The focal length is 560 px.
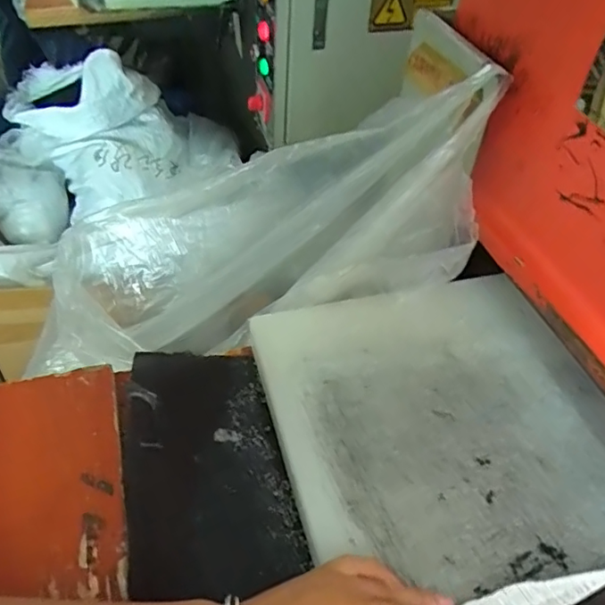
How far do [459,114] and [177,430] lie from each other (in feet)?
1.28

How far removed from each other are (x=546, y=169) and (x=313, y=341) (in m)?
0.27

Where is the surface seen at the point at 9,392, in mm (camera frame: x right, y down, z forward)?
(-257, 79, 489)

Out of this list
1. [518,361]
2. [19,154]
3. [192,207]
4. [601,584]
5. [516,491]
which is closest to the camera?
[601,584]

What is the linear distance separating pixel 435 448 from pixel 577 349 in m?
0.16

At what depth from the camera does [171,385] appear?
0.50m

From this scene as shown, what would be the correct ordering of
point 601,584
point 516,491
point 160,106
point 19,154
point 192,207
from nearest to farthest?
1. point 601,584
2. point 516,491
3. point 192,207
4. point 19,154
5. point 160,106

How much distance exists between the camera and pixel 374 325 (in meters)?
0.55

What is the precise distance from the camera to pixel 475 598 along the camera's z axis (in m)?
0.38

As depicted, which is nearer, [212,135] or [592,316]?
[592,316]

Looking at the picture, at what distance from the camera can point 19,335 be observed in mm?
1201

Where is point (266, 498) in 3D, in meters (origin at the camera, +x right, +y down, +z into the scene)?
(-0.030, 0.163, 0.464)

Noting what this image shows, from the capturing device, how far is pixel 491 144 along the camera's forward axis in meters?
0.55

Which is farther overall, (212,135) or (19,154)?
(212,135)

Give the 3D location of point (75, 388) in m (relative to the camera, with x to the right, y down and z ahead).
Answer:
(-0.204, 0.077, 0.502)

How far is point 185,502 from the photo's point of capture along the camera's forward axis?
17.94 inches

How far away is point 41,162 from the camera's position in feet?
3.90

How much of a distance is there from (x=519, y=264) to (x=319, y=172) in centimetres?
23.7

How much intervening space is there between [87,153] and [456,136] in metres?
0.92

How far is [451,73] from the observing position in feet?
1.79

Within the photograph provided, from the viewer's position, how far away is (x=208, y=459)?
48.6 cm

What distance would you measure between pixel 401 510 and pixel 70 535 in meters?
0.25

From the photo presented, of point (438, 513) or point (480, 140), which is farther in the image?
point (480, 140)
